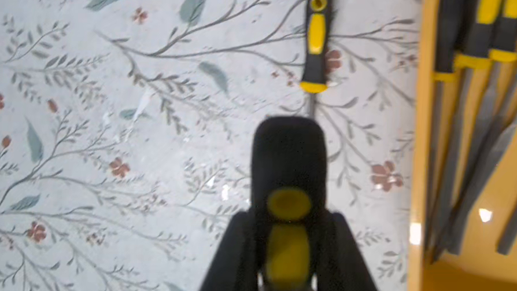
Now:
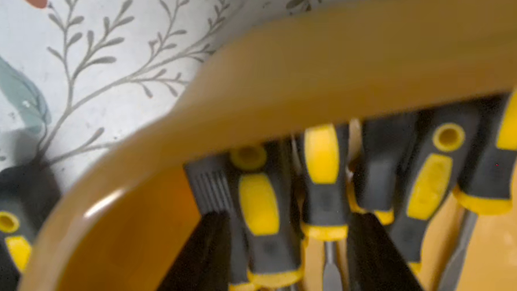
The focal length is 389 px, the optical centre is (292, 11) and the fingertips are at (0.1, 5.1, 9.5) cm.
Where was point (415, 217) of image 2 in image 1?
out of view
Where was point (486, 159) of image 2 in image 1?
out of view
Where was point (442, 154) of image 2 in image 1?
out of view
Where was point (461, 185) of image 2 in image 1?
out of view
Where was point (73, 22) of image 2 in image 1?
out of view
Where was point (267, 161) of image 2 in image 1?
out of view
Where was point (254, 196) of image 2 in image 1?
out of view
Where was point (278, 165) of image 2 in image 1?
out of view
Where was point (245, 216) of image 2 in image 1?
[479, 7]
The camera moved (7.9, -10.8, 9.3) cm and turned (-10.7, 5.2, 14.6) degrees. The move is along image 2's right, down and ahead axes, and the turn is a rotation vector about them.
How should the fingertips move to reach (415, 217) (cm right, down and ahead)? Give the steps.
Match in image 1: out of view, so can't triangulate
Depth by eye ≈ 11.6 cm
Right of the camera ≈ 3.7 cm
Down from the camera ≈ 5.8 cm
Offset = (right, down, depth) − fingertips = (3.7, 5.8, 11.6) − (0.1, 5.1, 9.5) = (3.6, 0.7, 2.1) cm
If I closed now, would that point be between the fingertips? no
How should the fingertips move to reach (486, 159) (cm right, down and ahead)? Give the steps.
Match in image 1: out of view, so can't triangulate
Depth by eye ≈ 11.1 cm
Right of the camera ≈ 5.6 cm
Down from the camera ≈ 4.0 cm
Offset = (right, down, depth) − fingertips = (5.6, 4.0, 11.1) − (0.1, 5.1, 9.5) = (5.5, -1.1, 1.6) cm
If I closed now, would that point be between the fingertips? no
